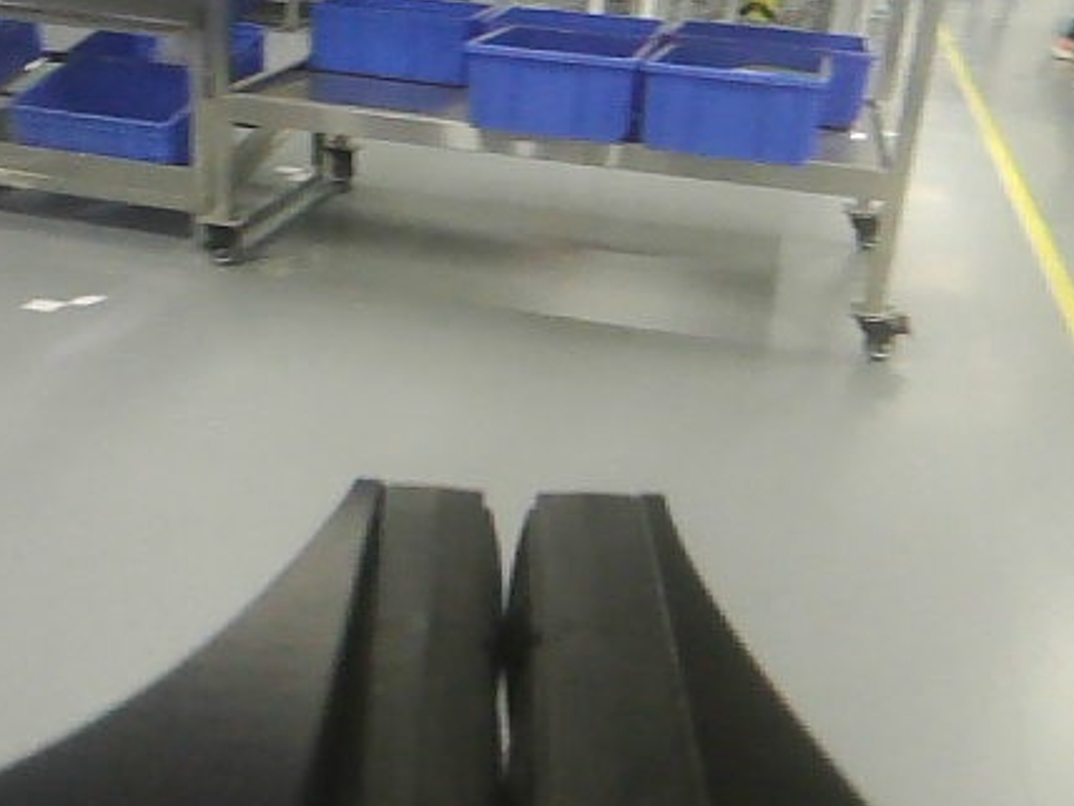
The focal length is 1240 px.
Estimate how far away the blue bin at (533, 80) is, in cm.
241.4
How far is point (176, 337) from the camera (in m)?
2.321
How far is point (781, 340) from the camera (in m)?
2.481
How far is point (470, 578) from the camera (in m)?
0.103
